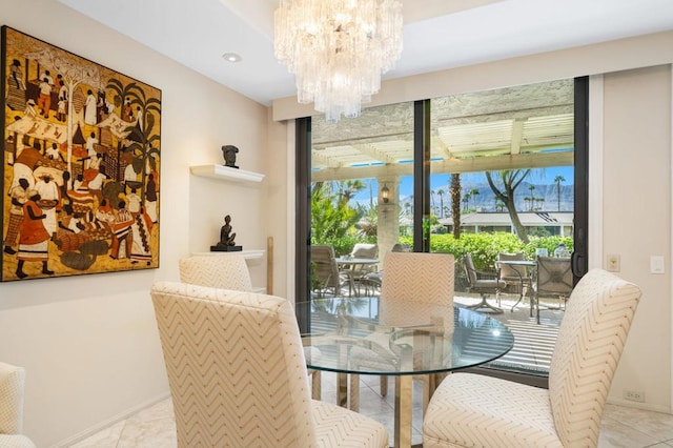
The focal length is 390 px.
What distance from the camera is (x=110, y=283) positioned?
2.41m

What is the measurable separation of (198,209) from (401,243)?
1.74m

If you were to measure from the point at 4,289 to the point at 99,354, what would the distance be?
677mm

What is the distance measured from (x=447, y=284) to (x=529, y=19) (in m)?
1.73

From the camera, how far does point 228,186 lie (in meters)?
3.44

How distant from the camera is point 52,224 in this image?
2.06 metres

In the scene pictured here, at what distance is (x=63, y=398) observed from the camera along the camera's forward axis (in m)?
2.14

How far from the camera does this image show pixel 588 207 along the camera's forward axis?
2760 millimetres

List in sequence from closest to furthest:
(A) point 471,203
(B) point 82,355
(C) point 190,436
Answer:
(C) point 190,436
(B) point 82,355
(A) point 471,203

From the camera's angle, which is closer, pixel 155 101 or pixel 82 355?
pixel 82 355

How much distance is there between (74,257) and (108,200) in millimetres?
397

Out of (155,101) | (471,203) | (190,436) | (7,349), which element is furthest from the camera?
(471,203)

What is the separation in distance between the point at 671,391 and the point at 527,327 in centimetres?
90

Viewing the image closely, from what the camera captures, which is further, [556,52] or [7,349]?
[556,52]

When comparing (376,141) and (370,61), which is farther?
(376,141)

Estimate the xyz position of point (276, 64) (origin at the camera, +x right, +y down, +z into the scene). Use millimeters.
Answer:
(-462, -1217, 2947)

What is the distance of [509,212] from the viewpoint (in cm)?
307

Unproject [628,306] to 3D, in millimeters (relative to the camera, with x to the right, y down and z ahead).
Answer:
(929, 263, 1229)

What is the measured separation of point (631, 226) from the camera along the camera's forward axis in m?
2.63

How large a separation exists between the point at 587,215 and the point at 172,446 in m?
3.07

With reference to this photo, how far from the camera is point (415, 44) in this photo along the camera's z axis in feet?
8.75

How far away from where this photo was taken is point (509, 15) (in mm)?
2279

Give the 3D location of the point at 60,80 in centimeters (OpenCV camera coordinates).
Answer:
(-150, -78, 210)
